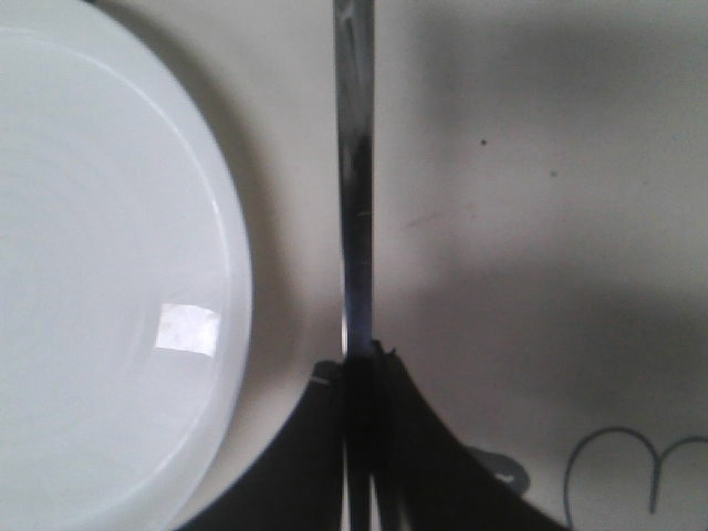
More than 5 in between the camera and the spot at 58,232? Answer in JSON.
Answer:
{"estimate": true}
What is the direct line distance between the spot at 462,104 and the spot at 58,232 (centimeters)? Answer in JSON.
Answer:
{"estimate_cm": 13.2}
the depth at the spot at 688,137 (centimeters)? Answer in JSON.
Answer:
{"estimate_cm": 15.3}
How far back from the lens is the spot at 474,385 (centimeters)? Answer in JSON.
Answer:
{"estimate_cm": 16.3}
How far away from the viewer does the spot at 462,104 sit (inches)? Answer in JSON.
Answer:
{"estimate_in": 6.3}
